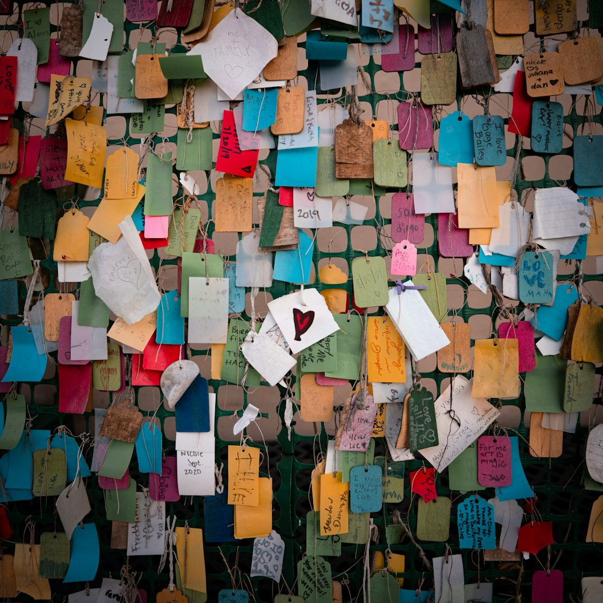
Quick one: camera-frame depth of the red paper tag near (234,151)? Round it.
around 103 cm
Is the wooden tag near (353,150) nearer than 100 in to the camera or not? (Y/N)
Y
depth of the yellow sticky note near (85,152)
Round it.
around 105 cm
